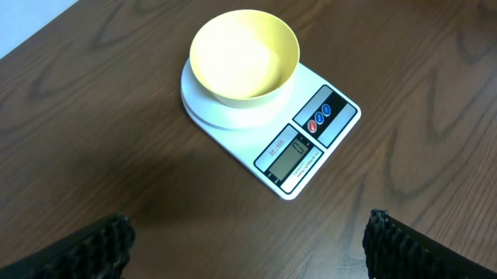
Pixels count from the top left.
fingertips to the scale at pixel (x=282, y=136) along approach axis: 0.202 m
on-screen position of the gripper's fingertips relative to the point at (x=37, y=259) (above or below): above
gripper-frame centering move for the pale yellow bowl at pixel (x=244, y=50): left 0.008 m / up 0.033 m
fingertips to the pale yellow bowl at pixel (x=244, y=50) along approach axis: 0.260 m
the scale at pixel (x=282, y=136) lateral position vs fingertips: right 0.038 m
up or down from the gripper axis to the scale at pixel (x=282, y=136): down
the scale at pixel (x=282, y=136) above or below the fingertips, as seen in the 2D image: above
